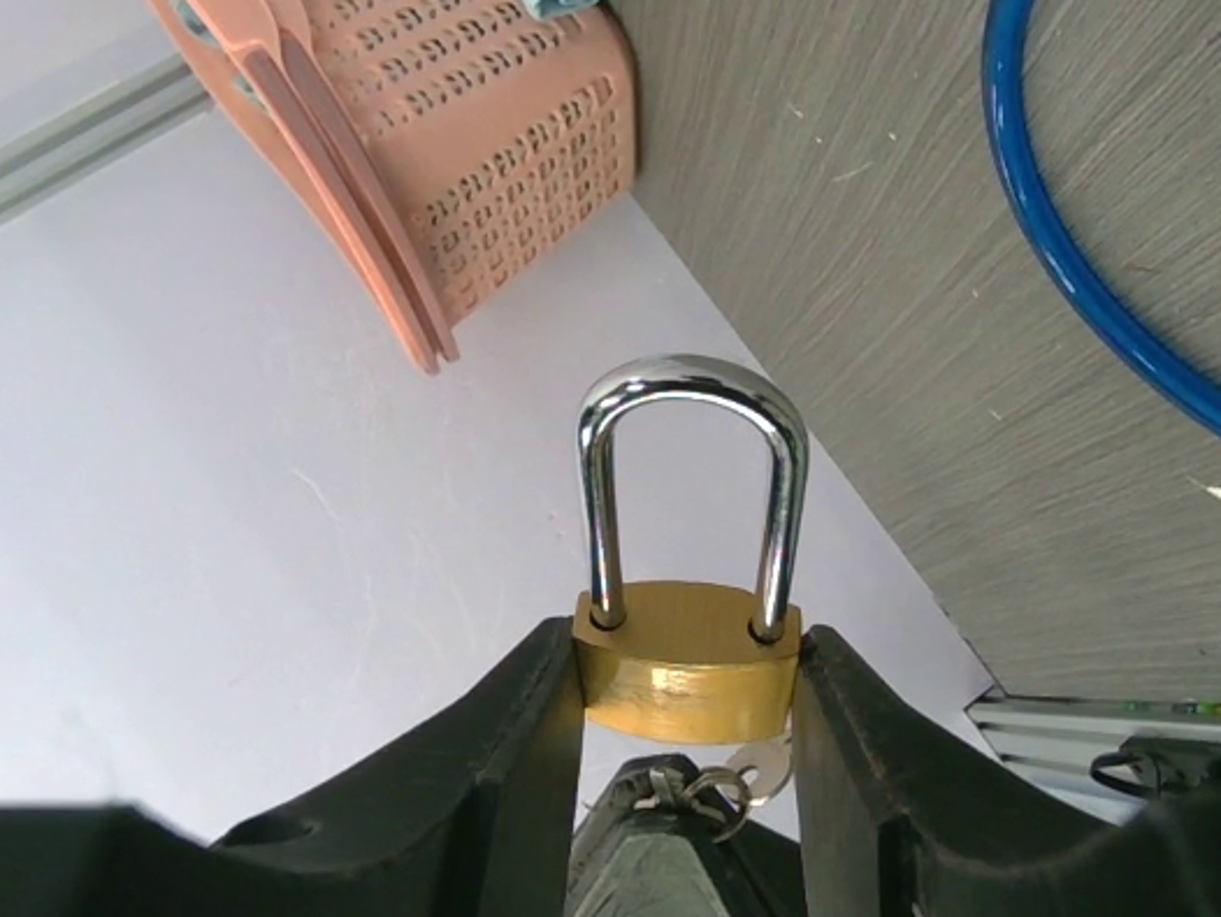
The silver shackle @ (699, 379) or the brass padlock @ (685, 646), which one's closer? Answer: The silver shackle
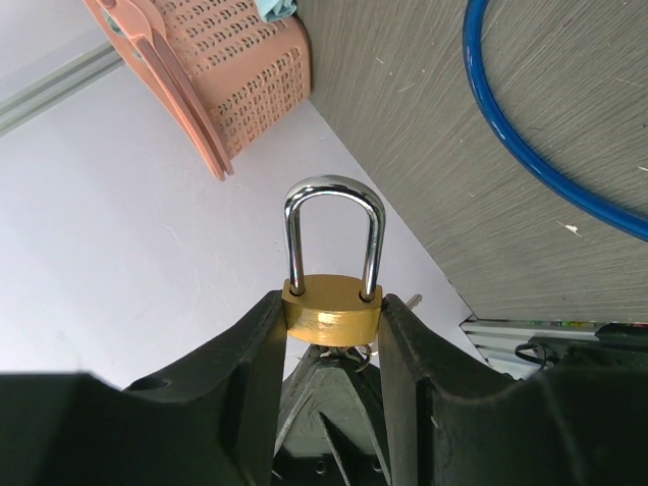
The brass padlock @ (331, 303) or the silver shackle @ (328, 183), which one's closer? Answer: The silver shackle
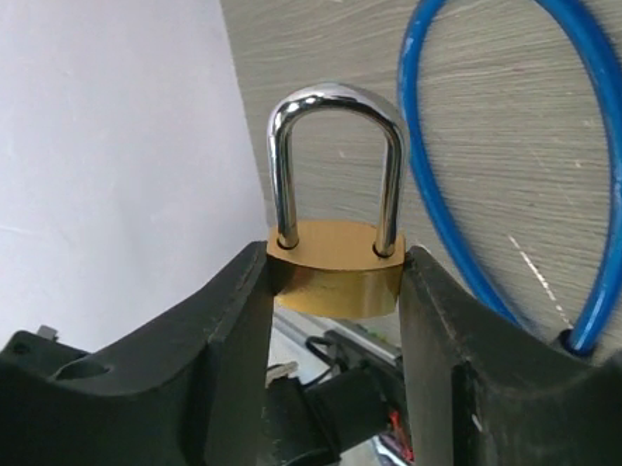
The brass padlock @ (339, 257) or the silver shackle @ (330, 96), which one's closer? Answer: The silver shackle
